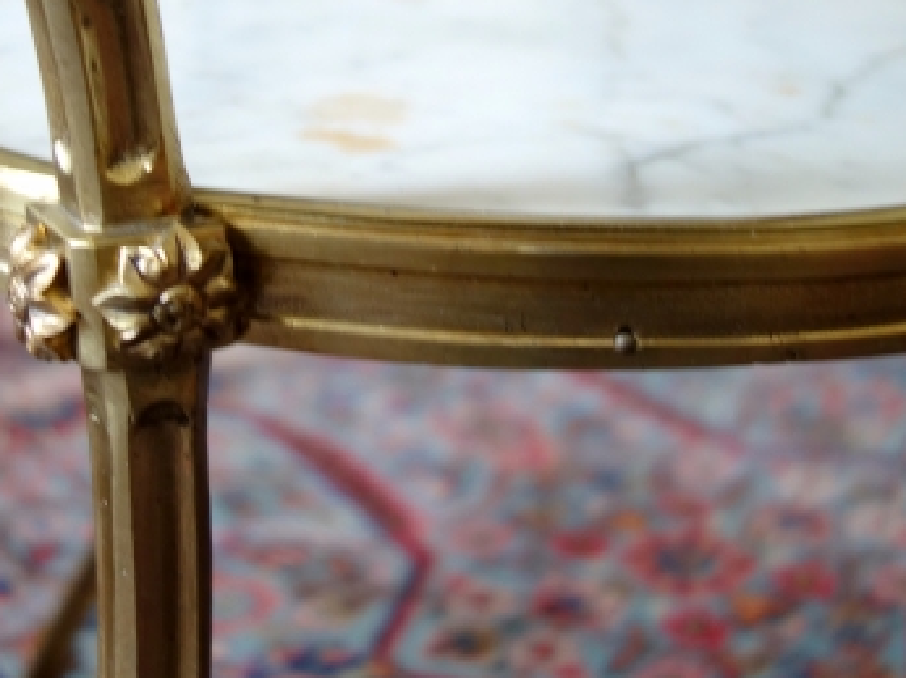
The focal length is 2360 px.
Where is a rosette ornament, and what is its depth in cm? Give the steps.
Location: (171, 297)
Endpoints: (100, 315), (234, 281)
Size in pixels = sqrt((234 - 100)**2 + (315 - 281)**2) = 138 px
Physical size ~ 3.2 cm
Distance from the camera = focal length * physical size / size in pixels = 2360 * 3.2 / 138 = 54.7 cm
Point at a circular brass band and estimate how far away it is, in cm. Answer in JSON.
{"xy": [598, 257], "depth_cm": 55.2}
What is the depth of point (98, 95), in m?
0.539
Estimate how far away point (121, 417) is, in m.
0.570
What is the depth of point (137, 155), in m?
0.548
